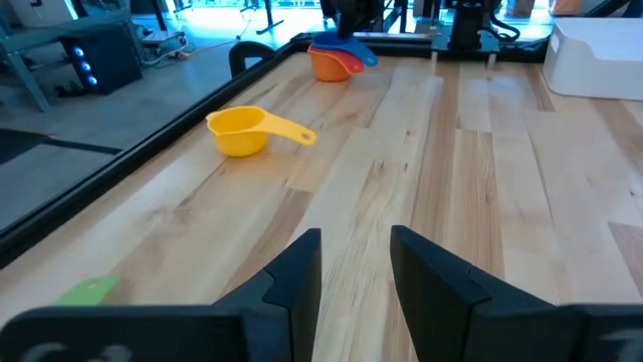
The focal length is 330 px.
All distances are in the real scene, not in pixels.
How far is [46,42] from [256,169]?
3.794 meters

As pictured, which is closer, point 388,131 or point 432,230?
point 432,230

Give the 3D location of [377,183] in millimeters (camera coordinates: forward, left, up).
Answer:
(355, -57, 0)

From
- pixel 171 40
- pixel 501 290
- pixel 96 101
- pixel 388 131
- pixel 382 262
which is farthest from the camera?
pixel 171 40

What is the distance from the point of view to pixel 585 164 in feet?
1.180

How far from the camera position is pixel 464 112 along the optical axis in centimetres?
47.9

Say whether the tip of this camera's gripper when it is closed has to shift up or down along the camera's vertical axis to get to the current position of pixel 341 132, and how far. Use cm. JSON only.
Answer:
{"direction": "up", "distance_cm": 9.0}

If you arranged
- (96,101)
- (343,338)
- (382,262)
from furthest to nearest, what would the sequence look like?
(96,101)
(382,262)
(343,338)

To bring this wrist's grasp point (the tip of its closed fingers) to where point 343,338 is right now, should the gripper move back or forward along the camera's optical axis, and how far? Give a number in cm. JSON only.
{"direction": "forward", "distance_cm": 10.9}

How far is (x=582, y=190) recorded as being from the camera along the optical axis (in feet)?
1.067

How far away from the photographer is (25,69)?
2910 millimetres

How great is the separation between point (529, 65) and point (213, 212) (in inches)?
25.29

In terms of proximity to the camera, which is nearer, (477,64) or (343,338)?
(343,338)

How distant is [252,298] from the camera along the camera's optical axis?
0.200 feet

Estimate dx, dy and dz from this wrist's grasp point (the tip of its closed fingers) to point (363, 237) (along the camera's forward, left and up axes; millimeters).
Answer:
(181, -24, -29)

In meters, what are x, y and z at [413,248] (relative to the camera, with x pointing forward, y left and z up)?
(0.086, -0.024, -0.017)

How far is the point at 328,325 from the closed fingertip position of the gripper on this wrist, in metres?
0.142

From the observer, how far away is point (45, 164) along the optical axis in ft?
7.195

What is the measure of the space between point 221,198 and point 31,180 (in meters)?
2.415

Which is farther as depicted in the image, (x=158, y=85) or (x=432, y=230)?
(x=158, y=85)

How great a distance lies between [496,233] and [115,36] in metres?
4.077

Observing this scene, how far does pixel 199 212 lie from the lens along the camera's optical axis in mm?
334

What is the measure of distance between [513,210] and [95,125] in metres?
3.218

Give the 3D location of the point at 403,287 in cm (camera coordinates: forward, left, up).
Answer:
(9.2, -2.2, -2.9)

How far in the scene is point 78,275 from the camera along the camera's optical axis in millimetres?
275

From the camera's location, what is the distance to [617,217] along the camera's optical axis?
0.959 ft

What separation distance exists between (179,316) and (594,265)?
318mm
